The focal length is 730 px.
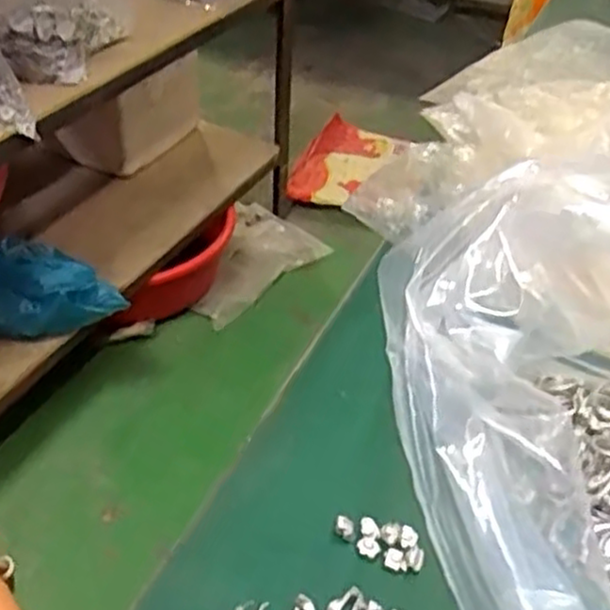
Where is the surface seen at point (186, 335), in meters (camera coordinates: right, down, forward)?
(-0.231, 0.059, 1.430)

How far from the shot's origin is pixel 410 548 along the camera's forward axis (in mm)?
360

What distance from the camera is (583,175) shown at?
0.27 meters

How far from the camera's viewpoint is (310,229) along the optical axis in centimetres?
169.1

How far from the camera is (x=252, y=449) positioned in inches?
15.68

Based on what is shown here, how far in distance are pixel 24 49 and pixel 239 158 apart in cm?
65.4

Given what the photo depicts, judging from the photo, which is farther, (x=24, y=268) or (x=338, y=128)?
(x=338, y=128)

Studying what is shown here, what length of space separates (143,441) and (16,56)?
25.70 inches

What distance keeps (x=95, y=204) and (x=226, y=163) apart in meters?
0.30

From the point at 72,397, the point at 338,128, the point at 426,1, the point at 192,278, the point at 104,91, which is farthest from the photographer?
the point at 426,1

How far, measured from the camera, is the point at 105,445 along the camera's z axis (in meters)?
1.24

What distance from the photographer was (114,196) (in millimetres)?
1469

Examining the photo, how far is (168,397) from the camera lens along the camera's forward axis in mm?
1319

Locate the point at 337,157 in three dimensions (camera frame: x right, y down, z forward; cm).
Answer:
(8.2, -37.3, 184.8)

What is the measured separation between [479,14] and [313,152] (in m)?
0.83

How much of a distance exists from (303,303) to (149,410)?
37.9cm

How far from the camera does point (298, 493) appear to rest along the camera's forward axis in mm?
378

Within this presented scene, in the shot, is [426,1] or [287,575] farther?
[426,1]

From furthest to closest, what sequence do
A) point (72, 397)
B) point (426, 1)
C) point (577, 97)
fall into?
1. point (426, 1)
2. point (72, 397)
3. point (577, 97)

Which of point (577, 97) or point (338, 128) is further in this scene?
point (338, 128)

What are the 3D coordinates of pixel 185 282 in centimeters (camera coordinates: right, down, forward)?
(-23.7, -4.4, 144.9)

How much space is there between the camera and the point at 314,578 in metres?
0.35

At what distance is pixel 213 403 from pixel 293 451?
92.7cm
